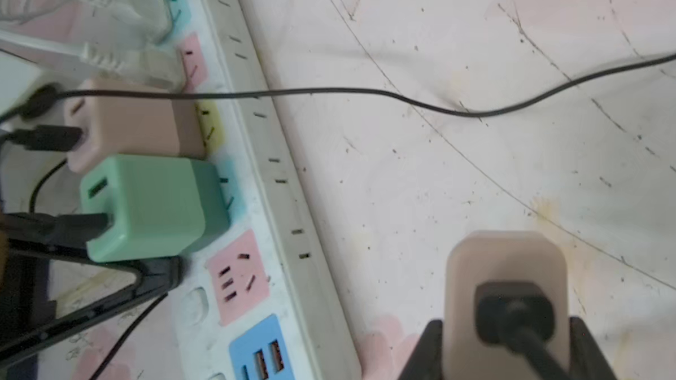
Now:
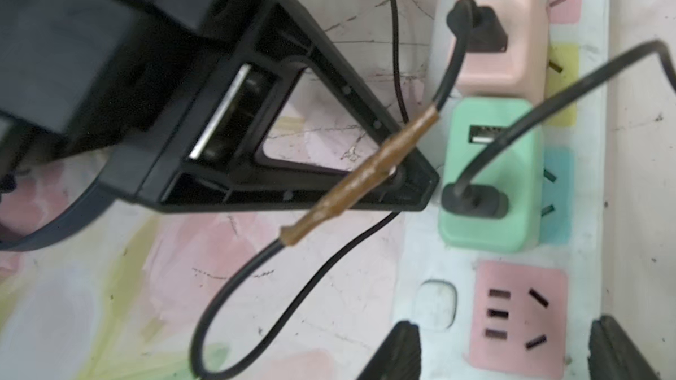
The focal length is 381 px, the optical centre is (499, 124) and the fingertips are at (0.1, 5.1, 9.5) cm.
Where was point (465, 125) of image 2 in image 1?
[85, 191]
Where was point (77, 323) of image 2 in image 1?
out of view
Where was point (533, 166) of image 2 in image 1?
[121, 186]
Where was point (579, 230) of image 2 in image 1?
[249, 199]
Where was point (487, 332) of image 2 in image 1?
[226, 299]
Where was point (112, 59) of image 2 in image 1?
out of view
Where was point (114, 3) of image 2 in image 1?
out of view
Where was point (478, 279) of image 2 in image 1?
[211, 272]
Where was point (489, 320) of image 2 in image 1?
[224, 291]
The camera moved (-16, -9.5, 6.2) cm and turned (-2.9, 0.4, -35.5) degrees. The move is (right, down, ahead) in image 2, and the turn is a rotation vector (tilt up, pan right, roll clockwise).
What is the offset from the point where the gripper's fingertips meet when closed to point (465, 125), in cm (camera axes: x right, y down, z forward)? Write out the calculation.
Match in image 1: (85, 191)
Lens distortion: small
With the camera's turn undone = (85, 191) rotated by (2.9, -0.4, 35.5) degrees = (120, -84)
Disparity in x = 120 - 465 = -345 px
Pixels from centre = 120 - 499 = -379 px
Depth = (focal length · move right - pixels from centre · move ahead) / disparity = (381 · (-16) - (-379) · 6.2) / (-345) = (-6096 - (-2349.8)) / (-345) = -3746.2 / (-345) = 10.9 cm
Right of the camera = (x - centre x) · depth / focal length = (465 - 499) · 10.9 / 381 = -1.0 cm
Down from the camera = (y - centre y) · depth / focal length = (125 - 124) · 10.9 / 381 = 0.0 cm
From the fingertips = (right, down, depth) - fingertips = (-1.0, 0.0, 10.9) - (0.1, 5.1, 9.5) = (-1.1, -5.1, 1.4) cm
Between the fingers? no
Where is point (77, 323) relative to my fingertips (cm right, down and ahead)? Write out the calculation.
Match in image 1: out of view, so can't triangulate
Depth ≈ 19.6 cm
Right of the camera ≈ -21.8 cm
Down from the camera ≈ 9.6 cm
From the fingertips = (right, down, depth) - fingertips = (-21.8, 9.6, 19.6) - (0.1, 5.1, 9.5) = (-21.9, 4.5, 10.1) cm
Between the fingers? no
